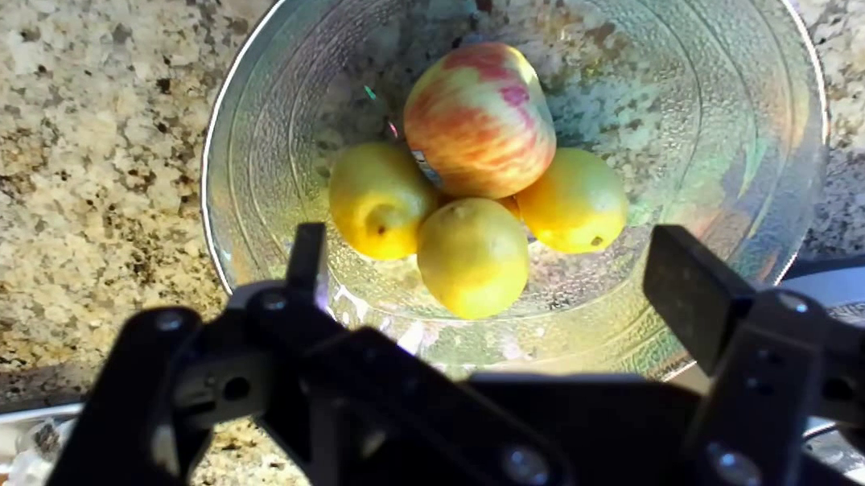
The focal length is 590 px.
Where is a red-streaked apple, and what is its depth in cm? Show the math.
Position in the image: (480, 120)
Edge pixels: (436, 63), (531, 184)
Span in pixels = sqrt((531 - 436)^2 + (184 - 63)^2) = 154 px
Actual span: about 7.8 cm
Depth = focal length * actual span / span in pixels = 590 * 7.8 / 154 = 29.9 cm
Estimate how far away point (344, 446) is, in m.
0.101
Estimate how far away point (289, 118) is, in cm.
31.3
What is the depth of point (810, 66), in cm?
24.5
